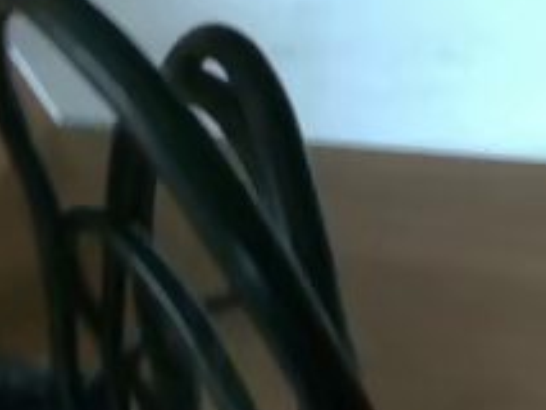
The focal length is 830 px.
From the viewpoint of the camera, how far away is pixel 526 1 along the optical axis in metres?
0.676

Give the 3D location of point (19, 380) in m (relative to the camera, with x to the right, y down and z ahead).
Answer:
(-0.075, 0.053, 0.264)

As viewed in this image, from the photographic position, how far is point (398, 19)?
0.766m

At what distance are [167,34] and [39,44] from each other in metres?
0.245

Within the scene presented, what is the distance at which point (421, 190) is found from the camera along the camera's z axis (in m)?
0.821

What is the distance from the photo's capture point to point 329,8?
807 mm

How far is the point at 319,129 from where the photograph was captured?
0.942 meters

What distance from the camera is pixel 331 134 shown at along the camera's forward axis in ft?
3.077

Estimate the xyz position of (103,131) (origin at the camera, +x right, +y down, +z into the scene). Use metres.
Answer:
(-0.221, -0.098, 1.144)

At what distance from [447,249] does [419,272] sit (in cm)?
3.5

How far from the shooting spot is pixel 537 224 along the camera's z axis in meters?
0.730

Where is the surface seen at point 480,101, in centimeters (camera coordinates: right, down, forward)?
(20.1, -10.0, 78.4)

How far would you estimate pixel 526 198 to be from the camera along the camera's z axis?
760 millimetres

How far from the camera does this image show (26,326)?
894mm
